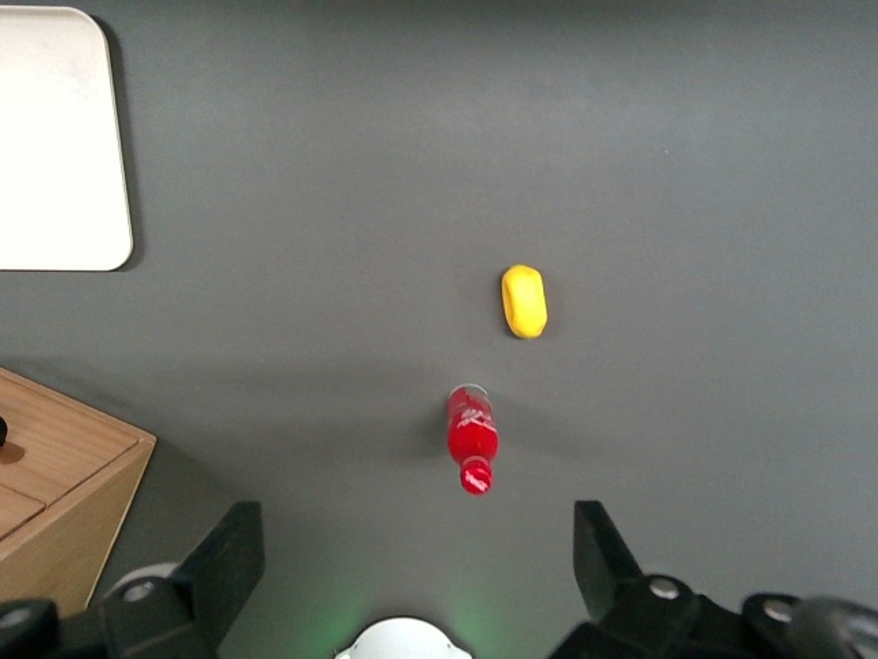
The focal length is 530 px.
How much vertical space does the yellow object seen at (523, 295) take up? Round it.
Approx. 5 centimeters.
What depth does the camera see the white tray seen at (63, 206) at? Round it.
Approx. 58 centimeters.
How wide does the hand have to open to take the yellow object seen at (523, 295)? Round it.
Approx. 4 centimeters.
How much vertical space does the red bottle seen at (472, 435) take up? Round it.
Approx. 19 centimeters.
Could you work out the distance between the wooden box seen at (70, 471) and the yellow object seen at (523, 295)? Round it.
Approx. 50 centimeters.
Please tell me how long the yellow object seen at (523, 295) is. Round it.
Approx. 8 centimeters.
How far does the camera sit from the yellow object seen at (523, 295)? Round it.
Approx. 57 centimeters.
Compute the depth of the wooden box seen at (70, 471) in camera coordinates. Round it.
Approx. 53 centimeters.
